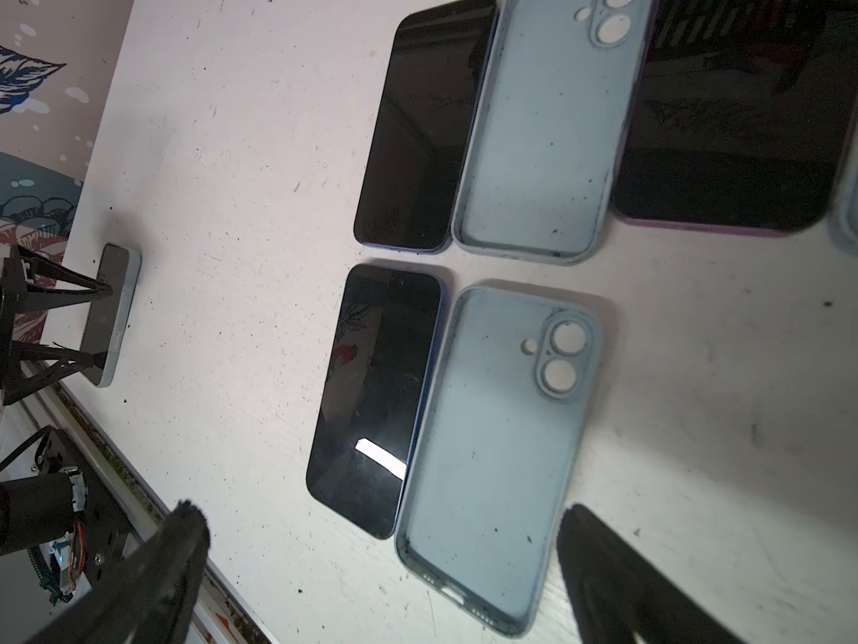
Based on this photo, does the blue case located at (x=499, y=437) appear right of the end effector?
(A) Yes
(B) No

A

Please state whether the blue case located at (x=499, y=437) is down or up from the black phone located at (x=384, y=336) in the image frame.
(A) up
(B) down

B

